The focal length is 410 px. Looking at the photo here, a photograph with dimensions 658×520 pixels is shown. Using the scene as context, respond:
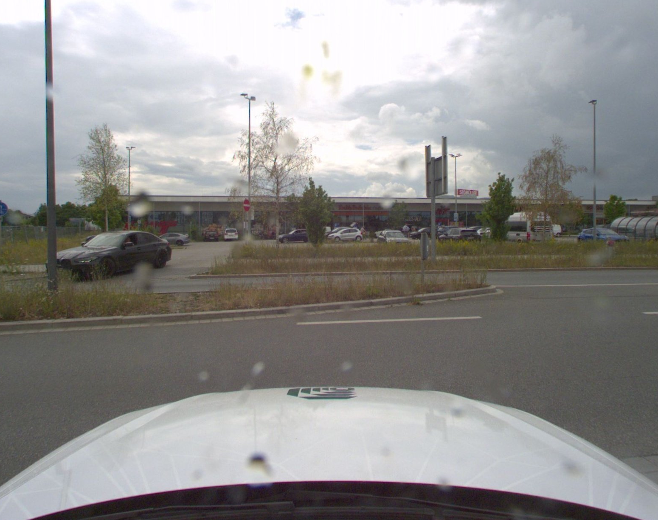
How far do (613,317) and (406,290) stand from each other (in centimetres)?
345

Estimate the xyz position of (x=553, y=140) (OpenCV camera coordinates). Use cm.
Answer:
(1232, -652, 2268)

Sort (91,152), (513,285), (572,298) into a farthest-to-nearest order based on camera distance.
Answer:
(91,152) > (513,285) > (572,298)

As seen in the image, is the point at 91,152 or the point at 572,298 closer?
the point at 572,298

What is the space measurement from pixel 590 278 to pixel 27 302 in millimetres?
13913

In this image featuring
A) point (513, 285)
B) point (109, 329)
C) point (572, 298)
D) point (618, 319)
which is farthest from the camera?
point (513, 285)

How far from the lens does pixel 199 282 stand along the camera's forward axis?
1168cm

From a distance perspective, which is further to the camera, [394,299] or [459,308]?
[394,299]

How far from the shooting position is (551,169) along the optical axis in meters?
22.4

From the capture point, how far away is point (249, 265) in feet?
47.3

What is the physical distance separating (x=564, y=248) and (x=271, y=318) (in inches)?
769

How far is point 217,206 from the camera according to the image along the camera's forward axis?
6426cm

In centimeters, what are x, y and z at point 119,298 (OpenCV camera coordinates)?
(-385, 67, 745)

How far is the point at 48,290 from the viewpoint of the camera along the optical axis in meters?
7.18

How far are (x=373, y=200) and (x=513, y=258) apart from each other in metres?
50.7

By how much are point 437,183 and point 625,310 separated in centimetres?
910

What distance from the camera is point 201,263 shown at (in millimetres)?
16926

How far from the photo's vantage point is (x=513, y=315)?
7097 millimetres

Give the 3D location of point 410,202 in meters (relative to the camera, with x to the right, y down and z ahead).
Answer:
(13.54, -9.56, 68.84)

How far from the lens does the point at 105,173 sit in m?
20.1

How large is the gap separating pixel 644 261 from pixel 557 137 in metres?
9.47

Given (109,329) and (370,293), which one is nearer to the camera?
(109,329)

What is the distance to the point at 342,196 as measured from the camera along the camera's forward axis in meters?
65.3
